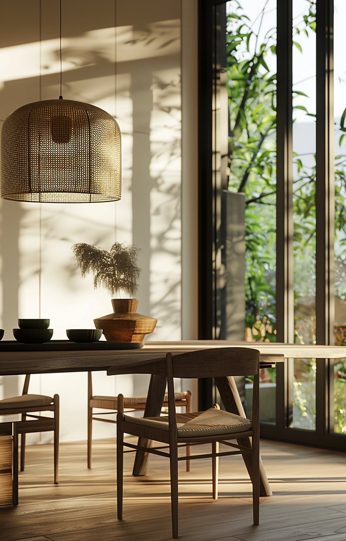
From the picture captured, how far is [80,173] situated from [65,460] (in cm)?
205

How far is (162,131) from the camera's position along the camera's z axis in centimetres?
544

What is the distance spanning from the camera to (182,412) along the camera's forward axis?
5605 mm

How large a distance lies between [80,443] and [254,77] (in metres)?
3.15

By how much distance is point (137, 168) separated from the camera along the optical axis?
5285 millimetres

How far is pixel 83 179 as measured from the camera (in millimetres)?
2998

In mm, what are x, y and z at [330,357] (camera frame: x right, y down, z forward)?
(757, 420, 3115)

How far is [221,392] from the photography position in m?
3.30

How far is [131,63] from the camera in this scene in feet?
17.4

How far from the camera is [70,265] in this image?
4902 mm

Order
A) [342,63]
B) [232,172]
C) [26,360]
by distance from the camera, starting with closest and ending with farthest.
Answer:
[26,360] → [342,63] → [232,172]

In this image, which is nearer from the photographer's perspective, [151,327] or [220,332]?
[151,327]

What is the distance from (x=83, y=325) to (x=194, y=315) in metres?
1.08

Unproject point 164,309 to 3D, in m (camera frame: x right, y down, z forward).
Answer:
(-0.07, 0.33, 5.38)

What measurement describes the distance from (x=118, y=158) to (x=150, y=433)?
1.34 m

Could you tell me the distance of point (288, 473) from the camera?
12.5 feet

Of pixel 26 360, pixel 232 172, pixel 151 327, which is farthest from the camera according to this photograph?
pixel 232 172

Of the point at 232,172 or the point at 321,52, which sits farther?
the point at 232,172

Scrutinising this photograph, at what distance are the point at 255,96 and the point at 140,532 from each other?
3631mm

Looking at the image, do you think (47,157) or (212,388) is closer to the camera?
(47,157)

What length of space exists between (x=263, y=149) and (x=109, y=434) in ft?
8.29

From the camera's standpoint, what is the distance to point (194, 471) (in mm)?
3846

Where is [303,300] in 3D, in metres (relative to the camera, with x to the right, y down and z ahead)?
(0.96, 0.22, 4.75)
